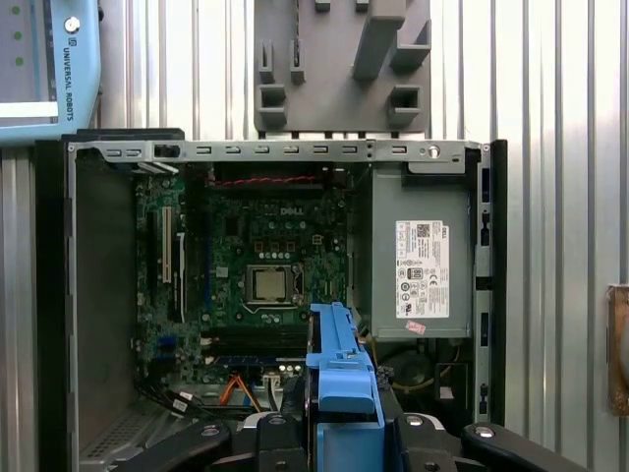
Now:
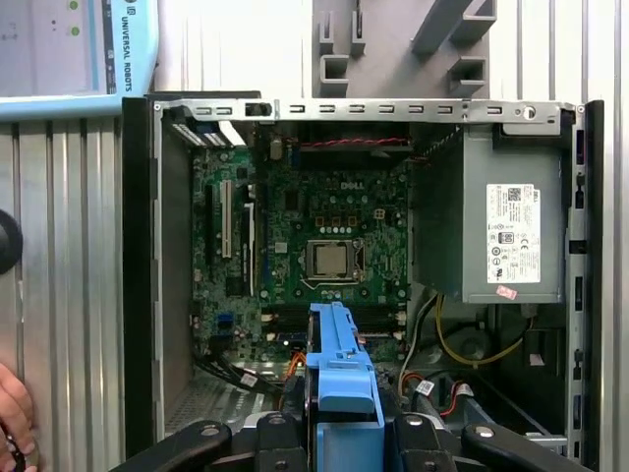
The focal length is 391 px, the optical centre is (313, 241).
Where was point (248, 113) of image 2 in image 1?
[157, 154]
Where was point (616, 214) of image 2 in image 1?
[557, 238]
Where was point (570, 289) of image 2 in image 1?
[476, 325]
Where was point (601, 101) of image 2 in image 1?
[505, 141]
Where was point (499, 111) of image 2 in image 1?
[404, 150]
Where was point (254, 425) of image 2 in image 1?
on the gripper
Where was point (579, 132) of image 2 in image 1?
[484, 170]
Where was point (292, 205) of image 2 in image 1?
[232, 230]
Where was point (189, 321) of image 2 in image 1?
[130, 344]
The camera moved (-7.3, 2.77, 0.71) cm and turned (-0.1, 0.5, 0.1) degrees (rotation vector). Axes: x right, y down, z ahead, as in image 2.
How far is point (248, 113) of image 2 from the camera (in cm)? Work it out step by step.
In image 1: (157, 154)
Lens distortion: small
Without the rotation = (157, 154) rotated by (0.1, -0.5, -0.1) degrees = (153, 153)
Shift in x = 153 − 248 = -95 px
Pixels from centre = 153 − 313 = -160 px
Depth = (focal length × move right − pixels from centre × move ahead) / shift = (391 × (-7.3) − (-160) × 0.71) / (-95) = (-2854.3 − (-113.6)) / (-95) = -2740.7 / (-95) = 28.8 cm
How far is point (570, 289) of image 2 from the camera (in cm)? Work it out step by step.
In image 1: (476, 325)
Lens distortion: small
Without the rotation = (476, 325) rotated by (0.1, -0.5, -0.1) degrees = (472, 324)
Shift in x = 472 − 570 = -98 px
Pixels from centre = 472 − 313 = 159 px
Depth = (focal length × move right − pixels from centre × move ahead) / shift = (391 × (-7.3) − 159 × 0.71) / (-98) = (-2854.3 − 112.89) / (-98) = -2967.19 / (-98) = 30.3 cm
